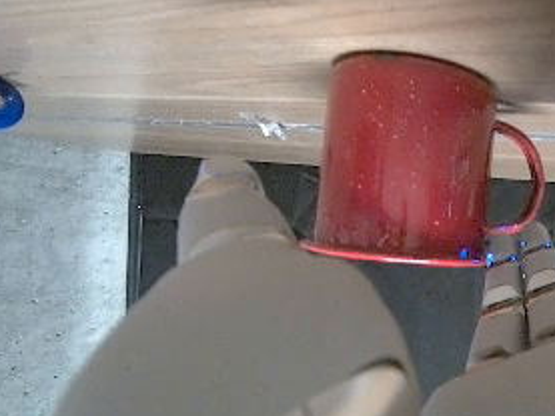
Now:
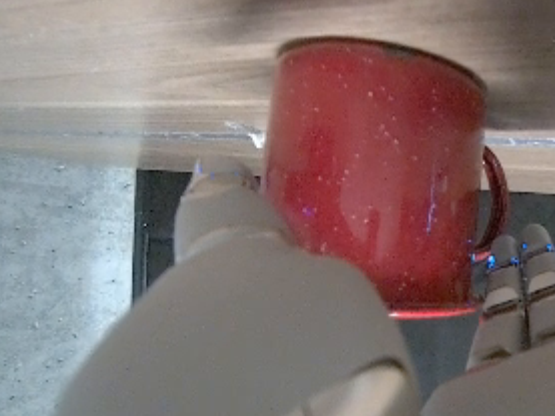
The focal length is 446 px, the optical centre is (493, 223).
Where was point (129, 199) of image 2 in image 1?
[123, 181]
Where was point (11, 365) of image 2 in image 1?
[12, 337]
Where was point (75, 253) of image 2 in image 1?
[71, 232]
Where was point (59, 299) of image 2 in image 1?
[57, 275]
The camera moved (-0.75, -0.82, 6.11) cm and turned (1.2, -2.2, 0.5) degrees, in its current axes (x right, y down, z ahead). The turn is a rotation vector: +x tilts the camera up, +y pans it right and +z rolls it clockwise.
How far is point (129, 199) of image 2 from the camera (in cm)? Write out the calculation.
Match in image 1: (123, 181)
Lens distortion: small
With the camera's turn undone = (123, 181) rotated by (-1.2, 2.2, -0.5) degrees = (151, 195)
Disparity in x = 151 − 129 = 22 px
Pixels from centre = 151 − 493 = -342 px
Depth = (focal length × move right − pixels from centre × move ahead) ÷ disparity = (446 × (-0.75) − (-342) × 6.11) ÷ 22 = (-334.5 − (-2089.62)) ÷ 22 = 1755.12 ÷ 22 = 79.8 cm
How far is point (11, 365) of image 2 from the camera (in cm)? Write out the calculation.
Match in image 1: (12, 337)
Lens distortion: small, but non-square pixels can throw off triangulation
Depth by eye ≈ 67.7 cm
